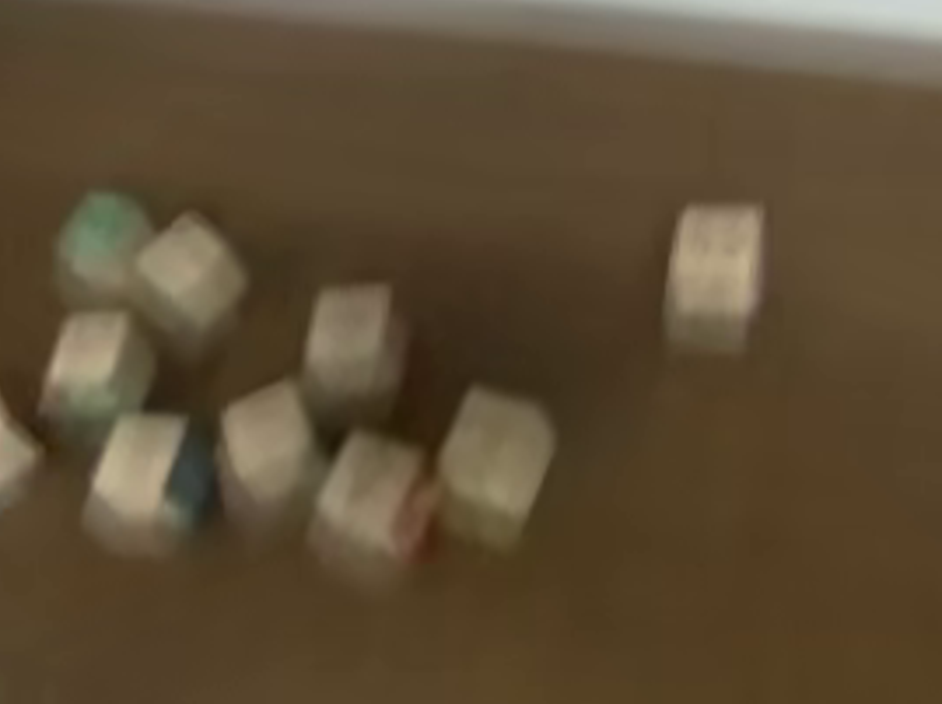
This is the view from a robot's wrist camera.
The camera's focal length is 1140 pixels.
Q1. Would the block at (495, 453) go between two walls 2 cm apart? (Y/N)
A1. N

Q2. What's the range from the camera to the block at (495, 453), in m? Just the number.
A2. 0.406

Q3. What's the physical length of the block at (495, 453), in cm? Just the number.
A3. 5.7

